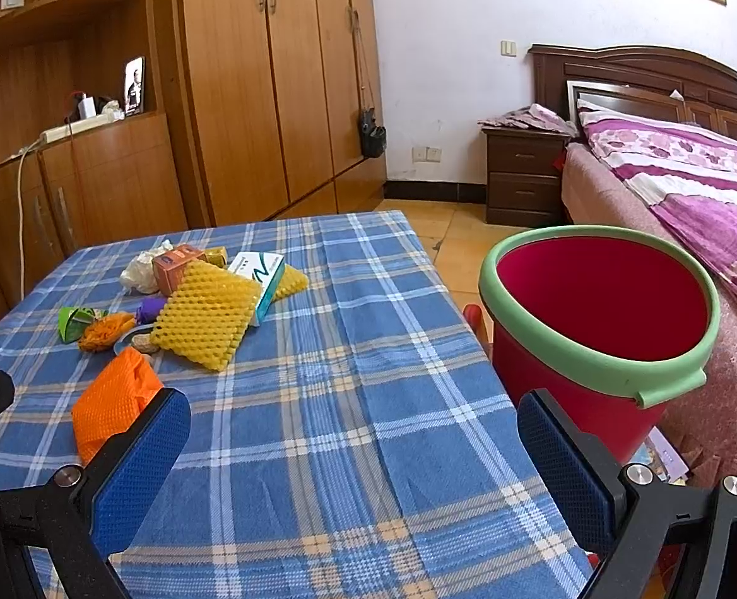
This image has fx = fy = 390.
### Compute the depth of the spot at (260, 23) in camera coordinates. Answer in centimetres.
96.8 centimetres.

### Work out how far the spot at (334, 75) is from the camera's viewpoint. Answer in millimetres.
1500 millimetres.

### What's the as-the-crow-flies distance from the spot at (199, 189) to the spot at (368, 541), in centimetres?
96.1 centimetres.

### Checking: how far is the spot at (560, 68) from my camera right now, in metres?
1.688 metres.

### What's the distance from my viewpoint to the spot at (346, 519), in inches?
6.9 inches.

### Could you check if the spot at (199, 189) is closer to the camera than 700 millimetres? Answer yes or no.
No.

